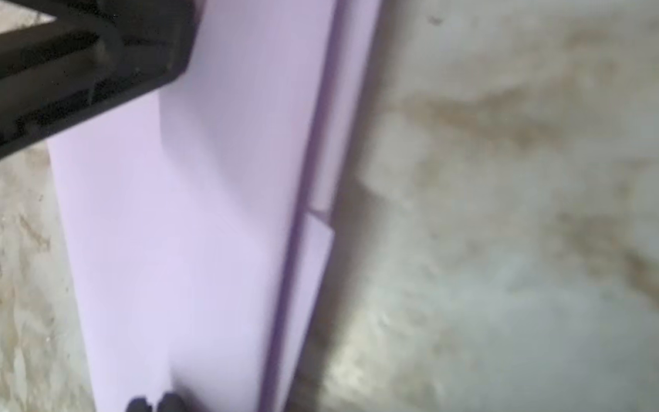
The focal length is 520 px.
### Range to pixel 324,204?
approx. 8.1 cm

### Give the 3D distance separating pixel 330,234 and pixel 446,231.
approx. 1.5 cm

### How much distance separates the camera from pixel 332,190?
approx. 8.1 cm

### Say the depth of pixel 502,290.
approx. 7.2 cm

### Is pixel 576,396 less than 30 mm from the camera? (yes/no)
no

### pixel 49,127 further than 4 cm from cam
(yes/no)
yes

